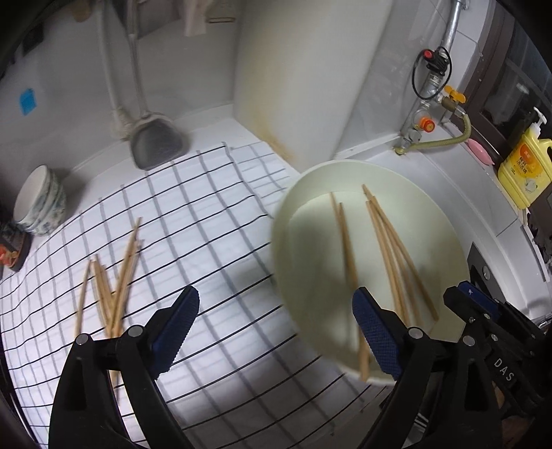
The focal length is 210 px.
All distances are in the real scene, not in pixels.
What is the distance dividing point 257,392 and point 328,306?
13.1 cm

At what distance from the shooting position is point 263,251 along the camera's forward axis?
0.910 feet

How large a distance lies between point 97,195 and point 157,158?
0.15 meters

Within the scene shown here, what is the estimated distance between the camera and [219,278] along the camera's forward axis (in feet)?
0.83

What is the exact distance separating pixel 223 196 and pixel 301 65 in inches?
9.20

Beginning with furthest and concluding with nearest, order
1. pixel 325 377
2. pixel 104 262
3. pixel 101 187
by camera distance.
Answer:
pixel 101 187 → pixel 104 262 → pixel 325 377

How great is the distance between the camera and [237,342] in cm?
21.5

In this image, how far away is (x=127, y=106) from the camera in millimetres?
268

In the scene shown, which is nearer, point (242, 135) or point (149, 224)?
point (149, 224)

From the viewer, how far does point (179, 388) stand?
0.17 m

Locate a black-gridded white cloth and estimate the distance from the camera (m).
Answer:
[206, 241], 0.274 m

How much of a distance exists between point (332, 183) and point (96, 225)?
0.38 meters

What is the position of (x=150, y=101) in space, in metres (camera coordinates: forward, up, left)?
(0.295, 0.247, 0.240)

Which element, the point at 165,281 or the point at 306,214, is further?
the point at 306,214

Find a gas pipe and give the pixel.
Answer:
[452,31]

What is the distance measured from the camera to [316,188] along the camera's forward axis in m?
0.29

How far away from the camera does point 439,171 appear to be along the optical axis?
1.353ft

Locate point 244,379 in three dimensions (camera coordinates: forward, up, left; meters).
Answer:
(0.192, -0.165, 0.035)

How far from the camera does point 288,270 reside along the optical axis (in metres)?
0.24
